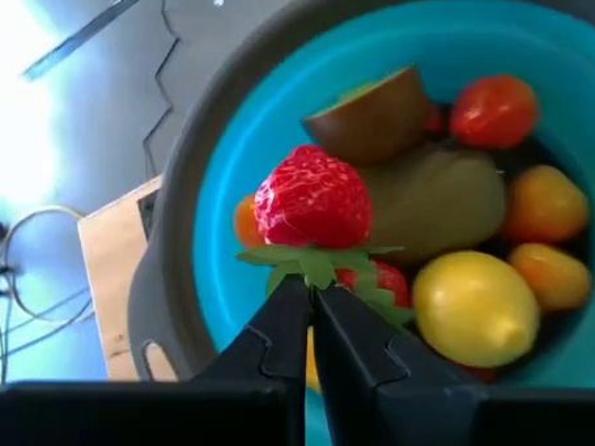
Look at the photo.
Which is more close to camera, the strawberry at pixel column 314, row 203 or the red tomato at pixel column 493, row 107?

strawberry

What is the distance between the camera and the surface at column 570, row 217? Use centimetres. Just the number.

17.1

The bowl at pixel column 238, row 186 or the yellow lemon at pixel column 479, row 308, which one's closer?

yellow lemon

